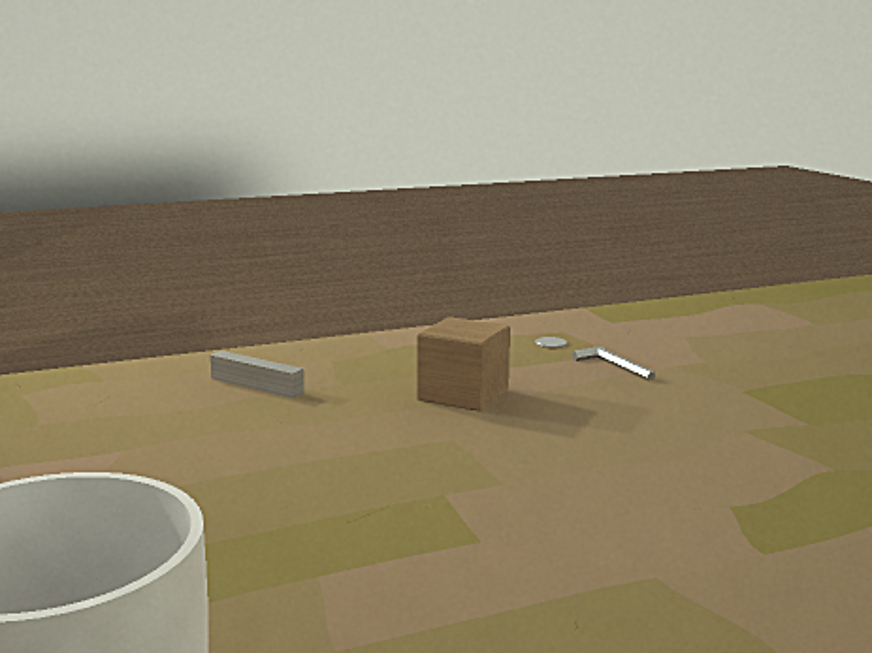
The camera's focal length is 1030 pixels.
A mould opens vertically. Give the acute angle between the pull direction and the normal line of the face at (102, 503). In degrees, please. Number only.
90
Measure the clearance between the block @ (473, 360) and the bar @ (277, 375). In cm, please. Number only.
6.8
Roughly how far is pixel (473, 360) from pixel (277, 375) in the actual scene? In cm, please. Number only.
11.7
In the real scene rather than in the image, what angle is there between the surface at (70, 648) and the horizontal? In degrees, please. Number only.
90
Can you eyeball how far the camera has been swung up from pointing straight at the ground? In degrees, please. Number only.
73
